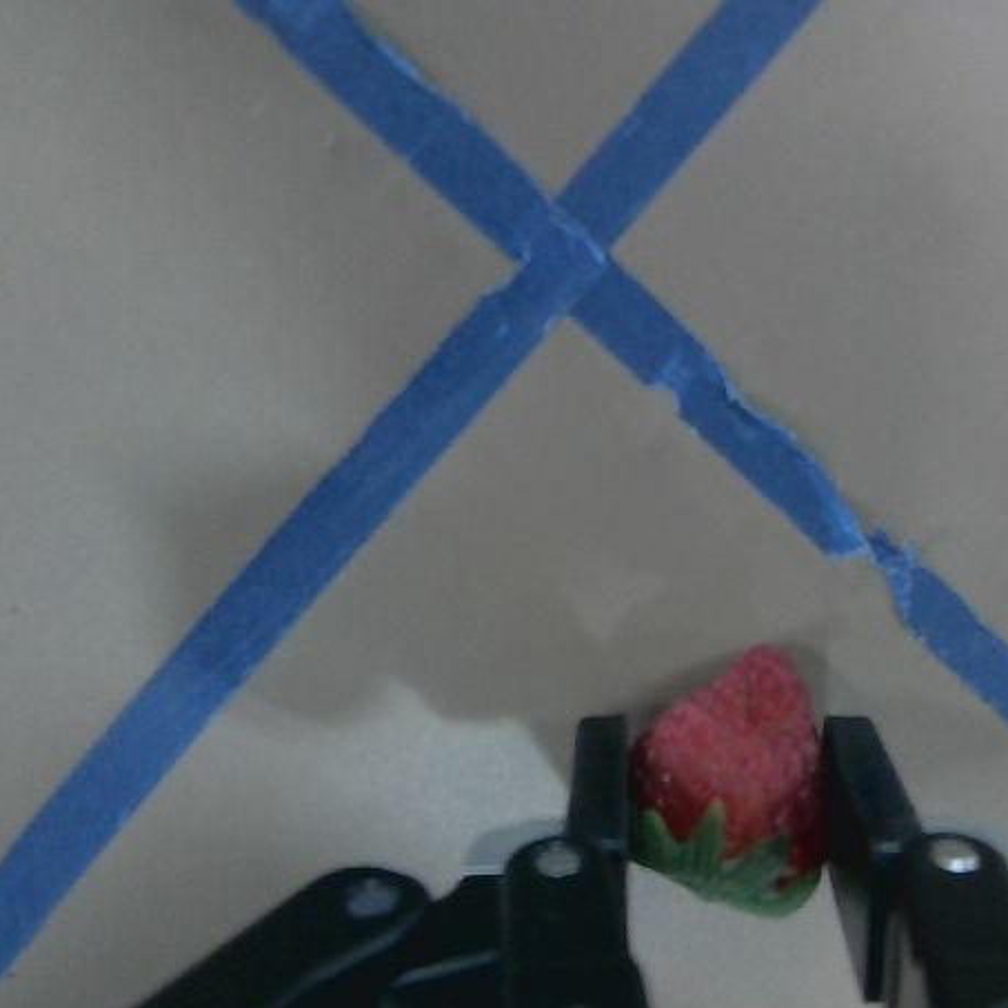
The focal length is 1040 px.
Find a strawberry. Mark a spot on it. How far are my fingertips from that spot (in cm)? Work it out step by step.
Where the fingertips would meet: at (729, 782), depth ≈ 15.9 cm
Strawberry: at (729, 822), depth ≈ 14.3 cm
Ahead = object depth − fingertip depth = 14.3 − 15.9 = -1.6 cm
Right of the fingertips ≈ -0.1 cm
Down from the fingertips ≈ 0.2 cm
Distance = √(ahead² + right² + down²) = √((-1.6)² + (-0.1)² + 0.2²) = 1.6 cm
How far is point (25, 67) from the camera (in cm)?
11.9
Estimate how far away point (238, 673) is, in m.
0.142
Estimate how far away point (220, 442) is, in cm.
13.4
